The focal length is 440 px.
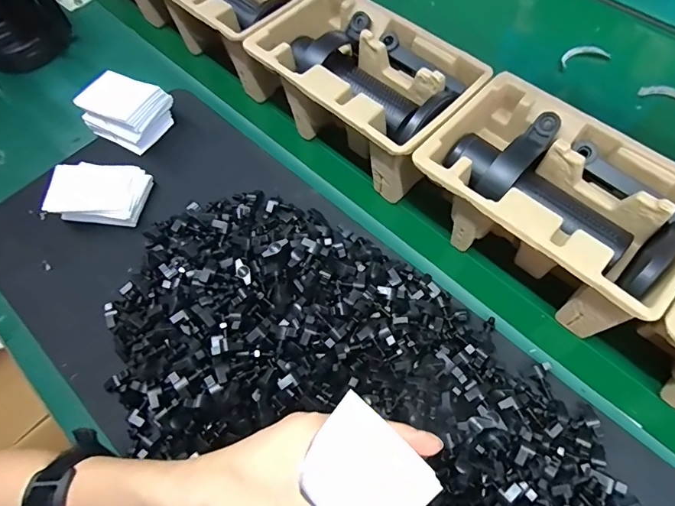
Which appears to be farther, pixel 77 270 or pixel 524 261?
pixel 77 270

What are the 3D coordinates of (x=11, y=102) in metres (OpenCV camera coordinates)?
(-0.427, -0.198, 0.588)

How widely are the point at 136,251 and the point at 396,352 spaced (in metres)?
0.291

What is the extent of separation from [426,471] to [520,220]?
0.700ft

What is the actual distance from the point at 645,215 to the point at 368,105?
0.260 m

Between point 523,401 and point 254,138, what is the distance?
0.421 metres

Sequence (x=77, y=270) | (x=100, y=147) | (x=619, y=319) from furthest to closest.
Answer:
(x=100, y=147)
(x=77, y=270)
(x=619, y=319)

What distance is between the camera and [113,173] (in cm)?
48.4

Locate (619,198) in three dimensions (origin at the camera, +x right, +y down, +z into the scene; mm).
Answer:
(251, -48, 378)

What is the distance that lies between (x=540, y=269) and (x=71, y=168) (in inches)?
19.97

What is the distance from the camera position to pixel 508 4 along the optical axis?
88.1 centimetres

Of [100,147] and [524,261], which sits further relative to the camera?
[100,147]

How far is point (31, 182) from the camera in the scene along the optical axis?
52.1cm

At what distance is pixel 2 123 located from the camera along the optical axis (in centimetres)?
57.4

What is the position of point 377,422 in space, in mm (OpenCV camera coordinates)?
(22, 91, 233)

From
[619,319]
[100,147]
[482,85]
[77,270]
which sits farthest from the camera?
[100,147]

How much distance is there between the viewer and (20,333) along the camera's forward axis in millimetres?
449

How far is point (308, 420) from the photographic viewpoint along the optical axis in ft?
0.841

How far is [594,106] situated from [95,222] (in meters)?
1.143

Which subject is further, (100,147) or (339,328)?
(100,147)

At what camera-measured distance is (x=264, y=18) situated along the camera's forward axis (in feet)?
1.564

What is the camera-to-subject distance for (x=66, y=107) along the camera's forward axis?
0.559 metres

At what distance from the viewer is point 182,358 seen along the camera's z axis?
0.375 metres
